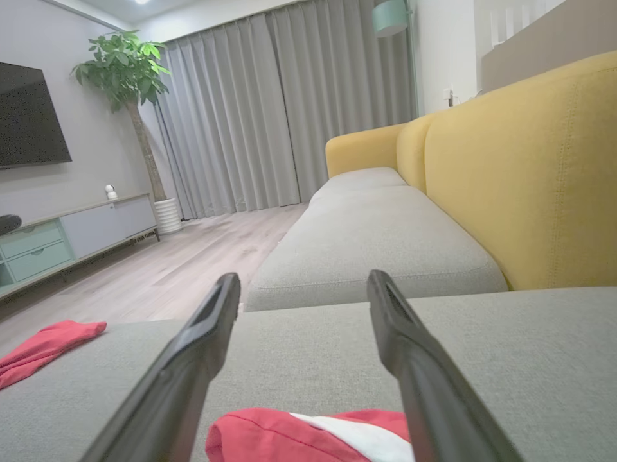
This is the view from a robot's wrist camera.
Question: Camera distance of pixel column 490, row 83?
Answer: I'd say 60.7 inches.

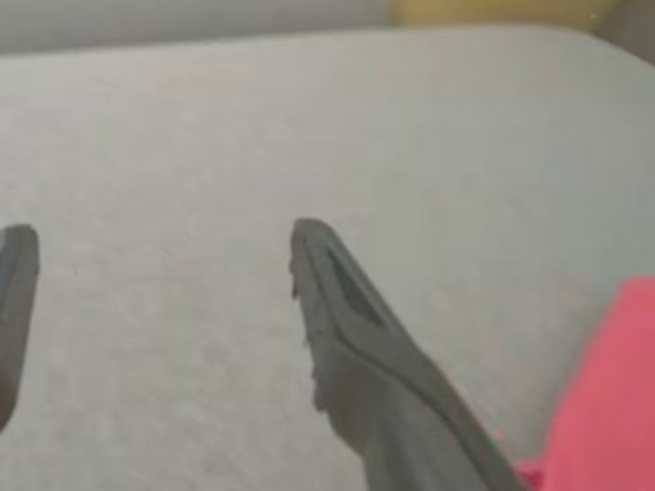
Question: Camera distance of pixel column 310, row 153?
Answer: I'd say 15.7 inches.

